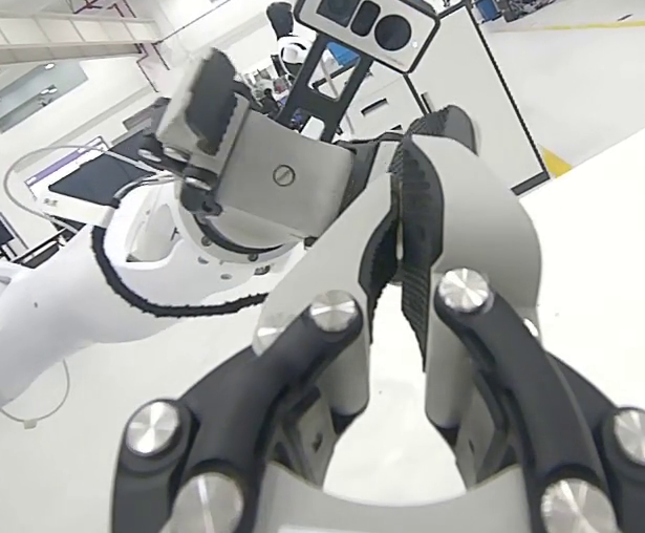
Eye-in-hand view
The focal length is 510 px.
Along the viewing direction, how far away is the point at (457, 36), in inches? 76.2 in
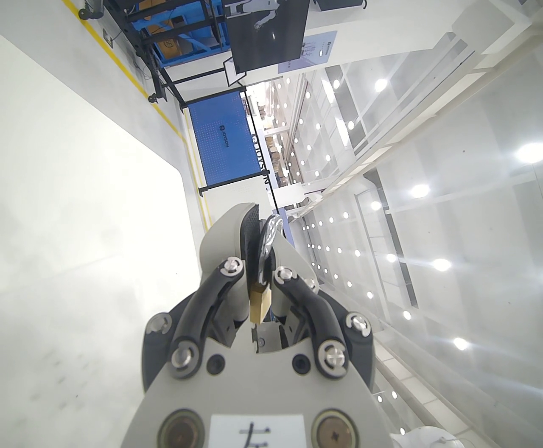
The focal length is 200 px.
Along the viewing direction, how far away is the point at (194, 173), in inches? 124.4 in
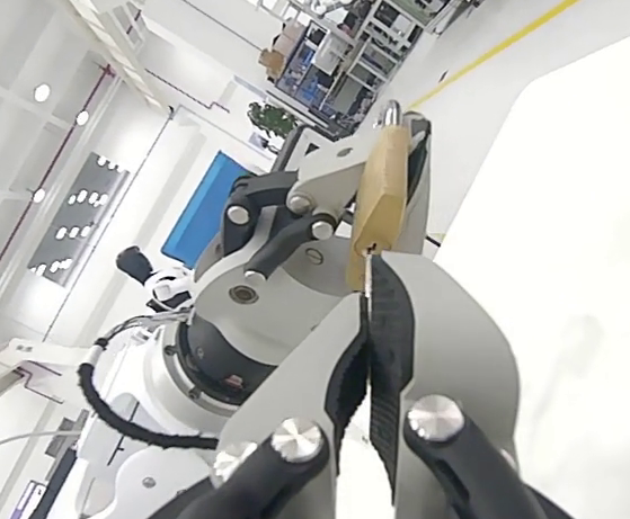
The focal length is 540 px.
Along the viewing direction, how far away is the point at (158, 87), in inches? 276.9 in
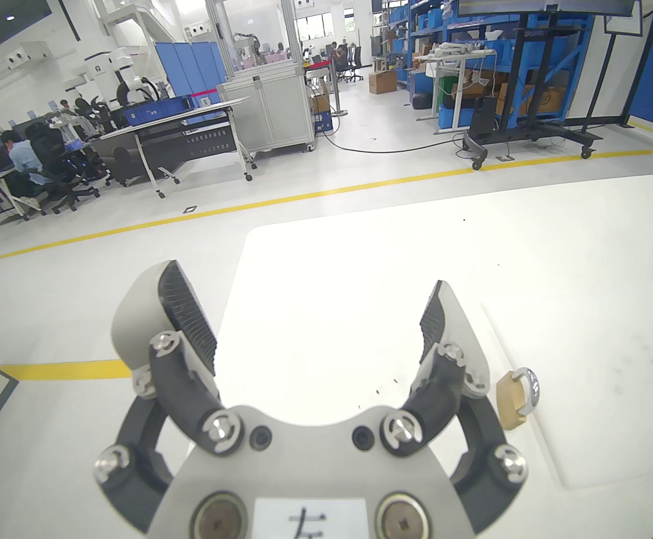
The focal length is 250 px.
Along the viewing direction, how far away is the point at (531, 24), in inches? 64.1 in
